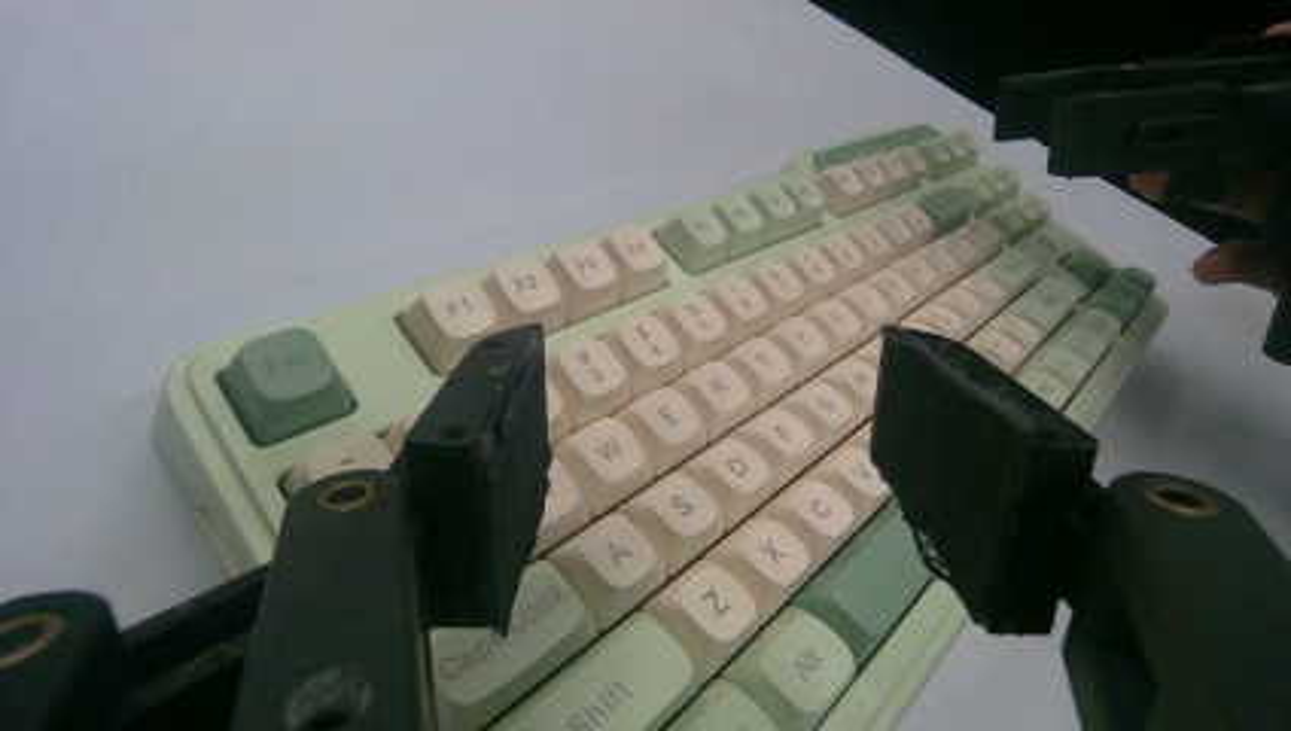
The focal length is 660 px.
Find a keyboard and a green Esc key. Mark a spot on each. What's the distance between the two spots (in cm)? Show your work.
Keyboard: pixel (732, 604), depth ≈ 12.6 cm
Green Esc key: pixel (284, 388), depth ≈ 12.2 cm
Difference across the image ≈ 9.3 cm
Depth difference = 12.6 - 12.2 = 0.4 cm
Distance = √(difference across the image² + depth difference²) = √(9.3² + 0.4²) = 9.3 cm
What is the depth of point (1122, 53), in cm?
53.5
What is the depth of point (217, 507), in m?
0.122
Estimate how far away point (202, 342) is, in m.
0.168
